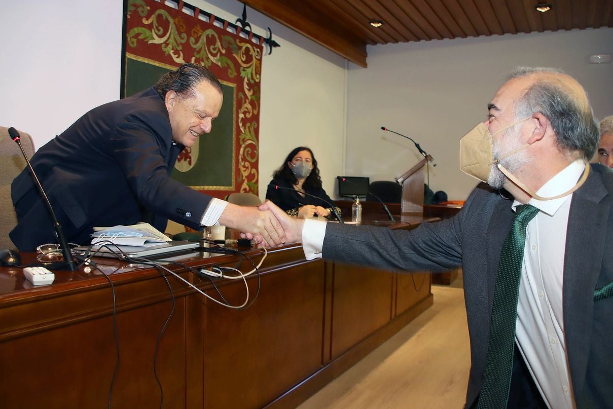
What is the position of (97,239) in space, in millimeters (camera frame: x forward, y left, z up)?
(1666, 696, -118)

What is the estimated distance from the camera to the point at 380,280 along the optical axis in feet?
11.1

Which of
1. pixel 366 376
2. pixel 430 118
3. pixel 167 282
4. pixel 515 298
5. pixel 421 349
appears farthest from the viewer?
pixel 430 118

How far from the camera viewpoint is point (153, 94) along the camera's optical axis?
2.07 metres

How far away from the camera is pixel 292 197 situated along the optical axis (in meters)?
4.35

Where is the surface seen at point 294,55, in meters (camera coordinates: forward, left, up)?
(6.33, 0.15, 1.89)

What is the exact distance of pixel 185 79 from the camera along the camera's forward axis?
6.71 ft

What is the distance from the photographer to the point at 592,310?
110cm

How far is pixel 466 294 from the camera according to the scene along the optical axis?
1.37 m

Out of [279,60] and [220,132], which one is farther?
[279,60]

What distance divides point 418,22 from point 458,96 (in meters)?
1.33

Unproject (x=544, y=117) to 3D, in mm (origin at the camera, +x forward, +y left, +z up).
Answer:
(1323, -635, 232)

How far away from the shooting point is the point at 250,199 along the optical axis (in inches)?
157

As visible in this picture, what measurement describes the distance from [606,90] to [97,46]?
618 centimetres

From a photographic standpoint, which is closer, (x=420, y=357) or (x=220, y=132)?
(x=420, y=357)

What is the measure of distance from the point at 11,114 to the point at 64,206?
193 cm

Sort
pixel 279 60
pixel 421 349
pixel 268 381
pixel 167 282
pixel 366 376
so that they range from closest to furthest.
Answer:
1. pixel 167 282
2. pixel 268 381
3. pixel 366 376
4. pixel 421 349
5. pixel 279 60

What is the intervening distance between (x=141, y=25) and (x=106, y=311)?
3.33m

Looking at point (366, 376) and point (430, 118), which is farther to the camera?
point (430, 118)

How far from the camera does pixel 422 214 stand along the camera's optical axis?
465cm

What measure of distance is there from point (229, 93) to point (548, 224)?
426cm

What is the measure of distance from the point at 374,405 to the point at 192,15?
3.68m

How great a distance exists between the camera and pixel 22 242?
6.39 ft
